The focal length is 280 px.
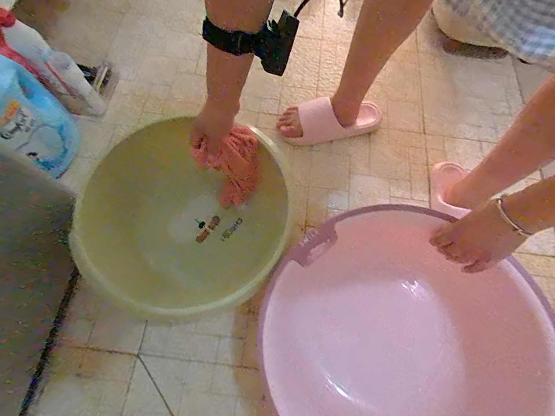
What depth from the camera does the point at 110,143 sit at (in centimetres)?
73.8

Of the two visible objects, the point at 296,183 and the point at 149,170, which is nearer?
the point at 149,170

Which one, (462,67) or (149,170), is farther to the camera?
(462,67)

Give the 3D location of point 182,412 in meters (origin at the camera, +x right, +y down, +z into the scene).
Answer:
(-0.174, 0.373, 0.509)

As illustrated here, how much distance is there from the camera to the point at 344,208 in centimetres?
66.3

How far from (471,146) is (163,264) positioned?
2.672ft

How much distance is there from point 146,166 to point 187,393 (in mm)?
438

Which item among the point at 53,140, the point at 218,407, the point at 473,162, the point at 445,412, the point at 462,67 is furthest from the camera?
the point at 462,67

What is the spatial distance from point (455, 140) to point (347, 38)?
1.366 ft

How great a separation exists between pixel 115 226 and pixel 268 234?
31.1 cm

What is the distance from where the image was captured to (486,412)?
0.410 meters

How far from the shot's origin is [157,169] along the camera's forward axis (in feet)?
1.864

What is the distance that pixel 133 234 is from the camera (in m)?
0.549

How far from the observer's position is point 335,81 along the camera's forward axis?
2.635 ft

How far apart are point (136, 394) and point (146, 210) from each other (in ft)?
1.127

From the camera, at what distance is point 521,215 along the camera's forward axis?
35.9 centimetres

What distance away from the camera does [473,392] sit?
0.437 metres

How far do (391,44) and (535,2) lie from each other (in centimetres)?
23.0

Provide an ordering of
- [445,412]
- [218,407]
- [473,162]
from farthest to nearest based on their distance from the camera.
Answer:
1. [473,162]
2. [218,407]
3. [445,412]

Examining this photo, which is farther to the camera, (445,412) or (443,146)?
(443,146)

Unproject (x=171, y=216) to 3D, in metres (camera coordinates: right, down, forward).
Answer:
(-0.224, 0.019, 0.592)

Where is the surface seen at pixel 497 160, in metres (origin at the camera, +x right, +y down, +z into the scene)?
(0.434, -0.094, 0.552)

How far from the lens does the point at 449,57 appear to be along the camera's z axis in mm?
829
